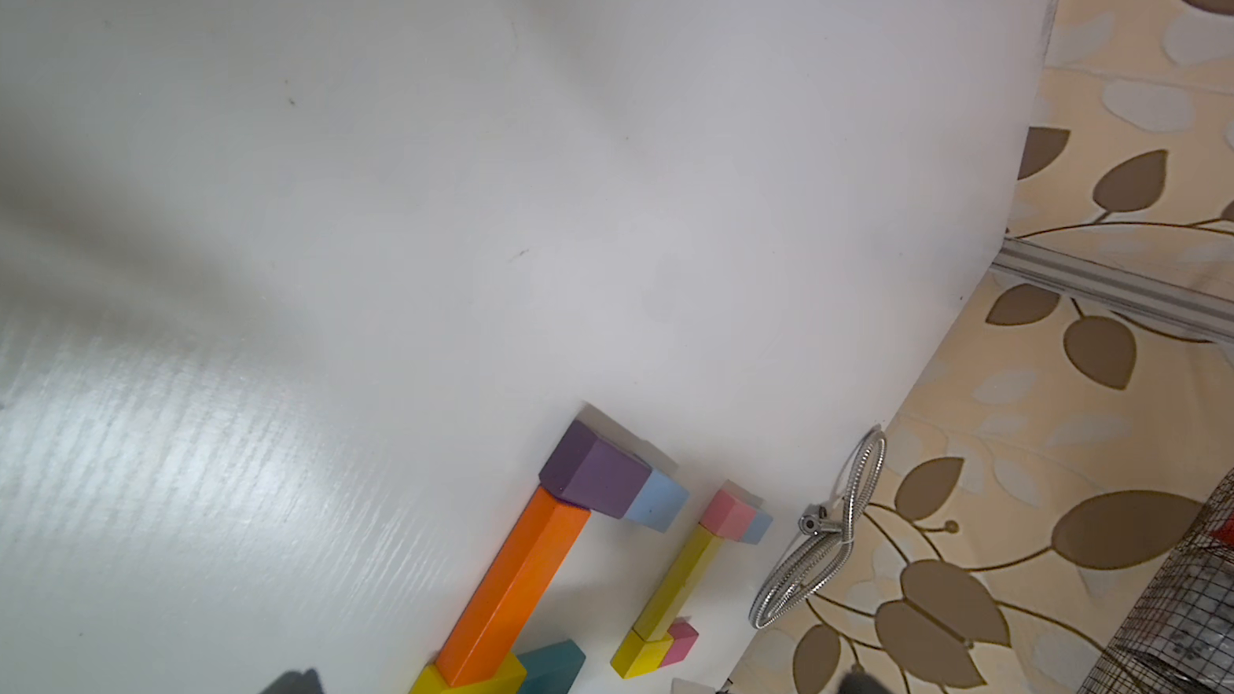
### longest dimension the orange block at [551, 523]
90 millimeters

### Between the long yellow block at [692, 559] and the hose at [792, 582], what's the distance?
304 millimeters

### Which is closest to the camera between the orange block at [551, 523] and the hose?
the orange block

